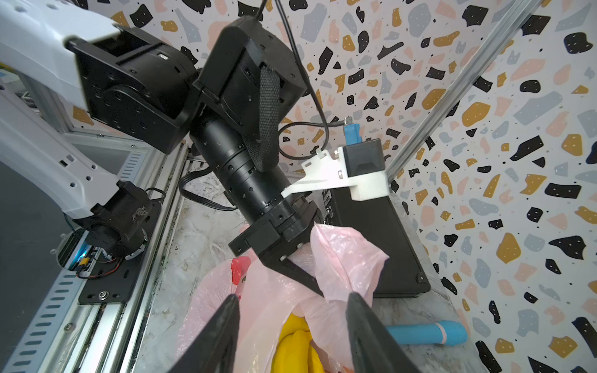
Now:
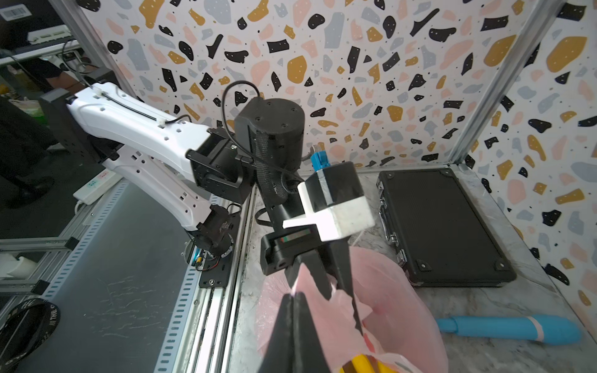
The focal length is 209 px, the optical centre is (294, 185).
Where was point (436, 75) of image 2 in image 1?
[387, 102]
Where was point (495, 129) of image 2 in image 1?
[418, 162]
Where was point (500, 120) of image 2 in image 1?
[423, 155]
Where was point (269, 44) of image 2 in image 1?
[240, 5]
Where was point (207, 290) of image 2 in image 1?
[93, 307]
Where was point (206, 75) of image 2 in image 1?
[143, 8]
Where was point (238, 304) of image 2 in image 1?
[143, 325]
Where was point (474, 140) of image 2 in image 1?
[400, 168]
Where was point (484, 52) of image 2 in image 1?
[423, 96]
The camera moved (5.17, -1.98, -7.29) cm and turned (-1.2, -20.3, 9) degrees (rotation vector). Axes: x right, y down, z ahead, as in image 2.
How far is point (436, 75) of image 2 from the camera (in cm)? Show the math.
In image 1: (387, 102)
Lens distortion: small, but non-square pixels can throw off triangulation
Estimated depth ≈ 55.8 cm
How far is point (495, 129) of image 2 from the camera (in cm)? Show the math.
In image 1: (418, 162)
Lens distortion: small
Without the rotation = (418, 162) rotated by (1.2, 20.3, -9) degrees = (544, 115)
Shift in x = 544 − 495 = 49 px
Pixels from centre = 544 − 294 = 250 px
Depth = (focal length × move right − pixels from centre × move ahead) / shift = (209 × 5.17 − 250 × (-7.29)) / 49 = (1080.53 − (-1822.5)) / 49 = 2903.03 / 49 = 59.2 cm
